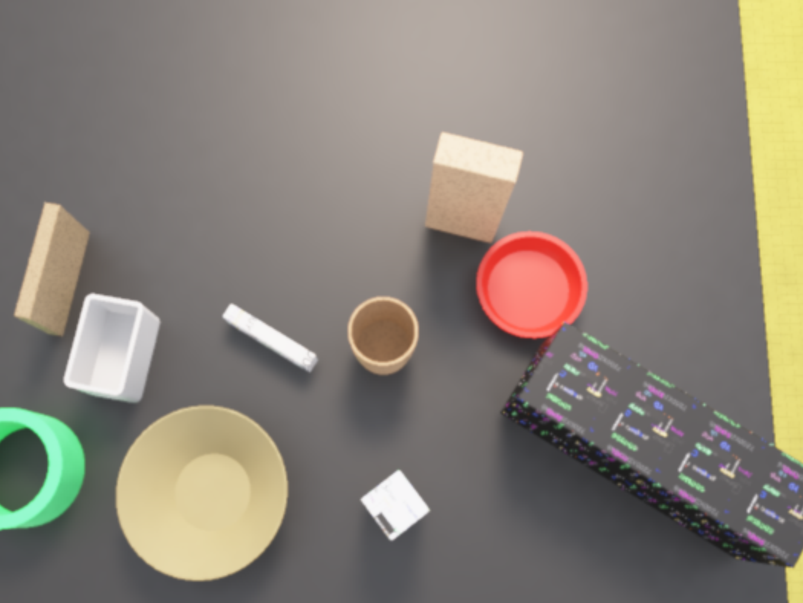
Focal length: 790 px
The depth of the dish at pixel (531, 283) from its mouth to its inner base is 17 mm.
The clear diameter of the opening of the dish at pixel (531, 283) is 87 mm.
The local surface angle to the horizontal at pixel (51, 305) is 90°.
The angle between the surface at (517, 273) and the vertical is 90°.
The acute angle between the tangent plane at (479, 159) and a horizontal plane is 0°.
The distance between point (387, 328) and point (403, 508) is 175 mm.
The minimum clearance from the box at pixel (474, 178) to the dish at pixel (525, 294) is 7 mm.
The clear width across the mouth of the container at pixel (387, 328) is 52 mm.
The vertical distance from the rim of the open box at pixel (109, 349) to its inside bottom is 47 mm.
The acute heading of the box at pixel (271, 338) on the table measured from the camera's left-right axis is 31°.
